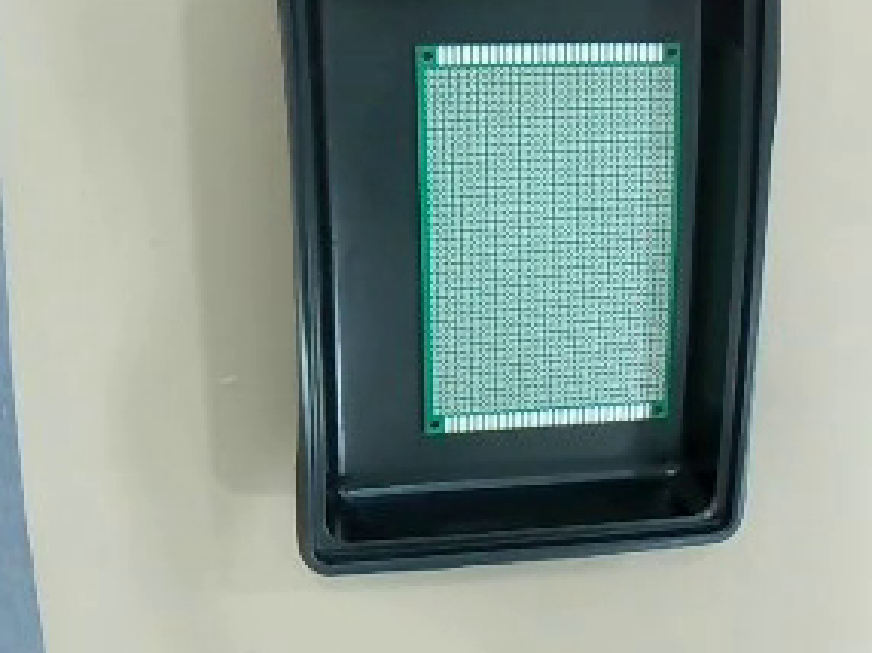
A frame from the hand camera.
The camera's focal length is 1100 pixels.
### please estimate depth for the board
32.5 cm

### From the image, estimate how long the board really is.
11.9 cm

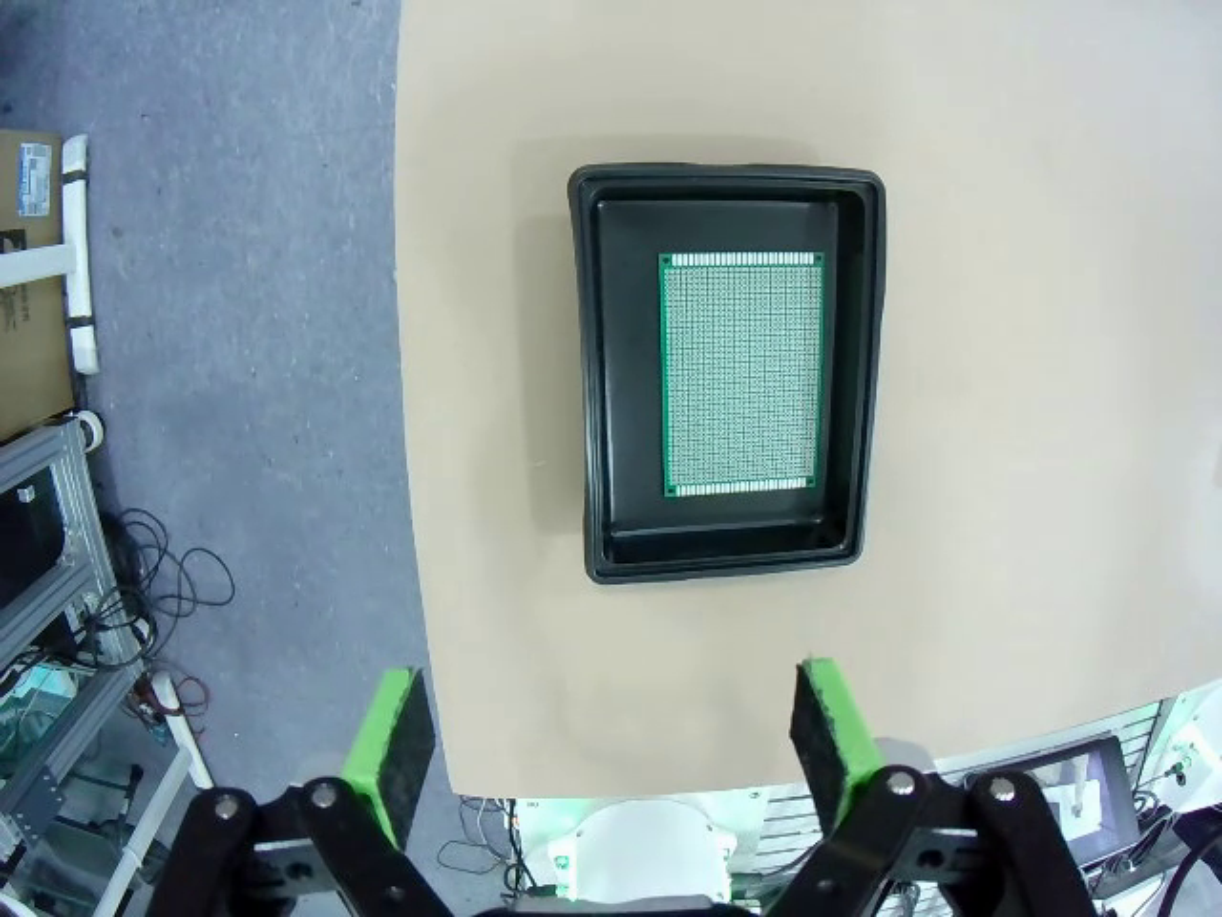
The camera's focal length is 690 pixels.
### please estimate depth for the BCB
32.5 cm

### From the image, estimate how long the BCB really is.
11.8 cm

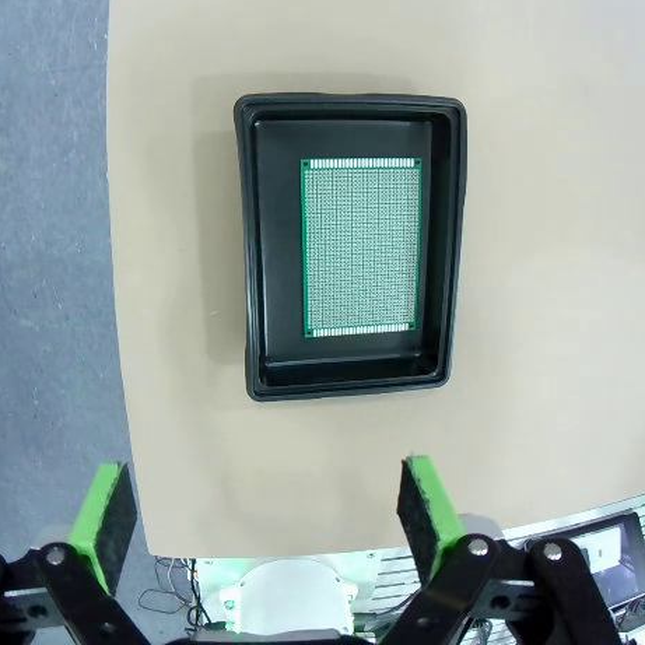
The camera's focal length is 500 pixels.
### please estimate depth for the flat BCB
32.5 cm

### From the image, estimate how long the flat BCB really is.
11.8 cm

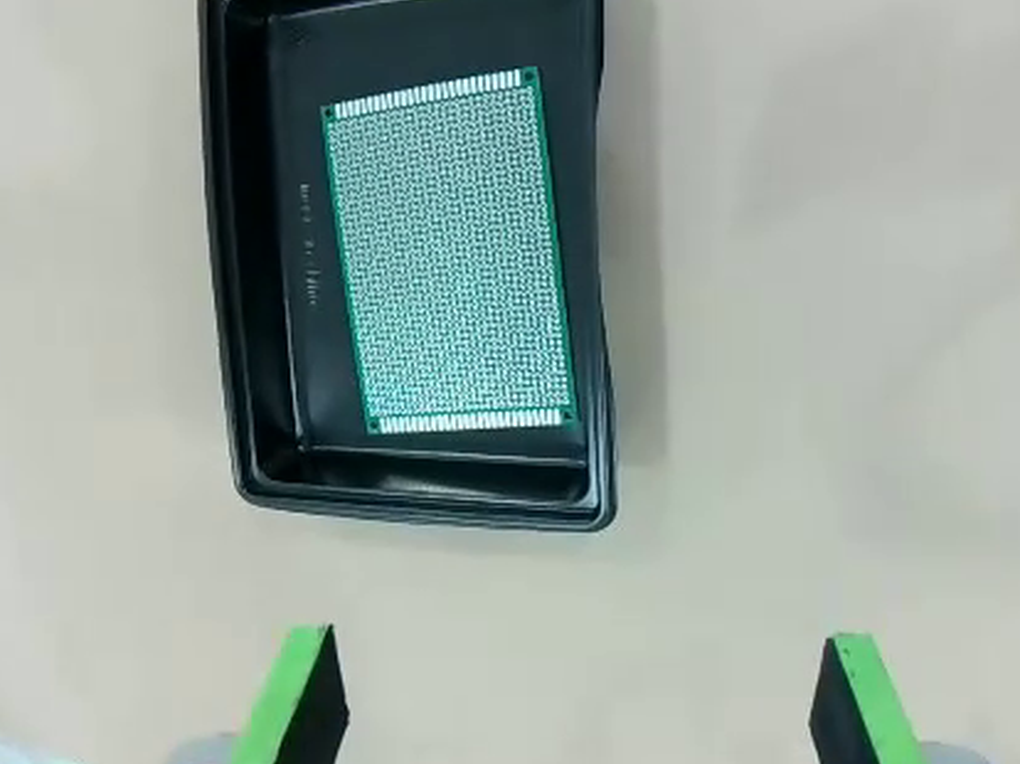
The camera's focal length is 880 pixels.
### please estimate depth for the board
29.6 cm

